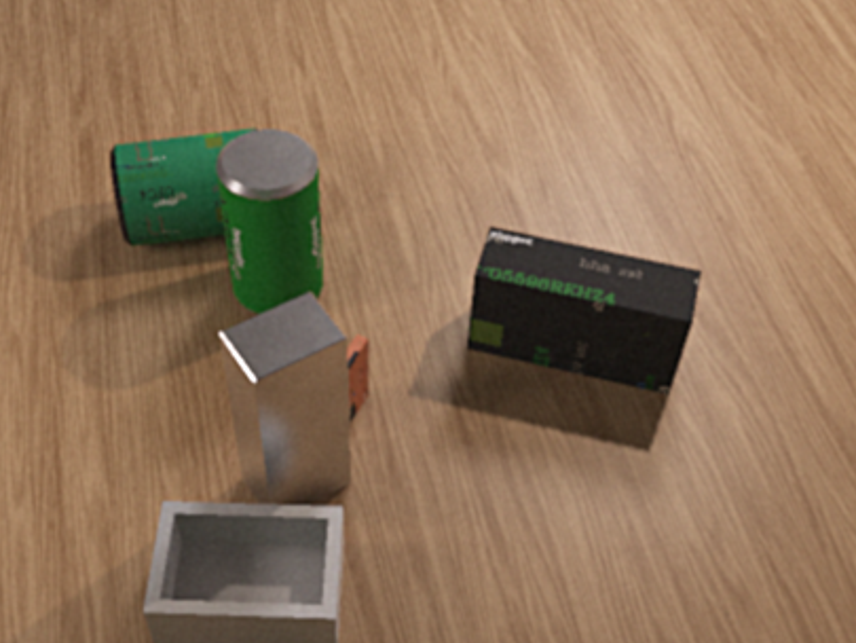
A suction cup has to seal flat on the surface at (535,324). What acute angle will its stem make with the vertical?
90 degrees

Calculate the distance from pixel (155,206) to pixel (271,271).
10.4 centimetres

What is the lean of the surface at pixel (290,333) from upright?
90 degrees

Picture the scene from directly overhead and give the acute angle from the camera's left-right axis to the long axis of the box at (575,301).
15 degrees

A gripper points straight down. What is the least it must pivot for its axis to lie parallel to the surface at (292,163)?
90 degrees

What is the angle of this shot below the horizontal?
49 degrees

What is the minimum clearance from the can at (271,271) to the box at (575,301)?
11.2 centimetres

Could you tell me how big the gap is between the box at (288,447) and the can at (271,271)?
10.7 centimetres

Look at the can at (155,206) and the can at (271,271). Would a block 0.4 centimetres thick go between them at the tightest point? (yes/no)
yes

